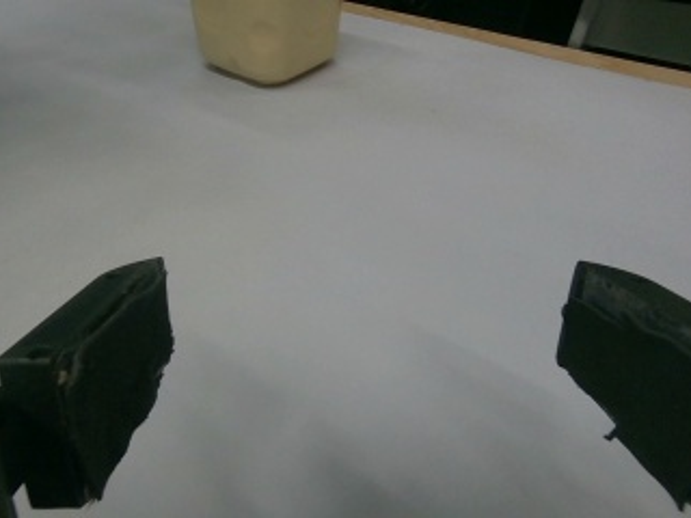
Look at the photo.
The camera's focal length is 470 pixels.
Of the surface at [324, 206] and the surface at [234, 303], which is a longer way from the camera?
Answer: surface at [324, 206]
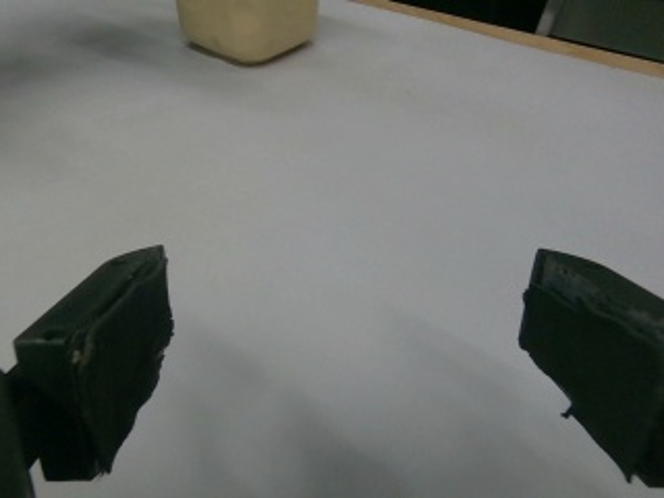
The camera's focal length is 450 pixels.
Of the surface at [30, 196] and the surface at [125, 330], which is a longer way from the camera?
Answer: surface at [30, 196]
